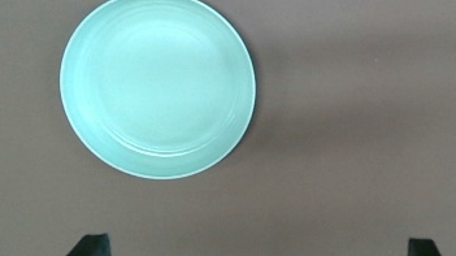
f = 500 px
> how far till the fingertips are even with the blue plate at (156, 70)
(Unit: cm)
Still 37.1 cm.
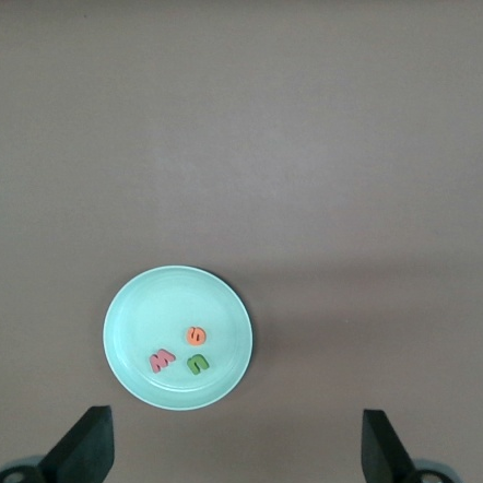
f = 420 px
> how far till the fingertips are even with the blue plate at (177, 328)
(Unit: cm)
Still 41.1 cm.
